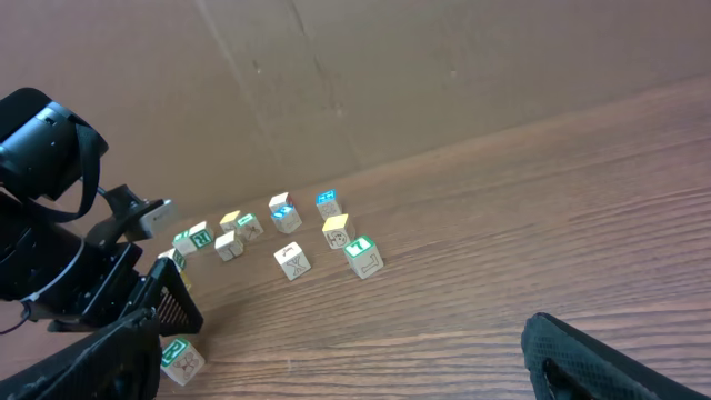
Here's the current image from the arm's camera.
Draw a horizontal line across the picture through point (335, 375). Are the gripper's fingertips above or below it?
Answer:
above
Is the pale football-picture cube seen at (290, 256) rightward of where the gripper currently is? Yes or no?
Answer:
no
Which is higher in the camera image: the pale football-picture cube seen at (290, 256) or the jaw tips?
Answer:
the pale football-picture cube seen at (290, 256)
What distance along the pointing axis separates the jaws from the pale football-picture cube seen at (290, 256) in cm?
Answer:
29.3 centimetres
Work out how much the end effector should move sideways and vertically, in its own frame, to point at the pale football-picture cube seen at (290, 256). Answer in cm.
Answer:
left by 7.6 centimetres, then down by 17.1 centimetres
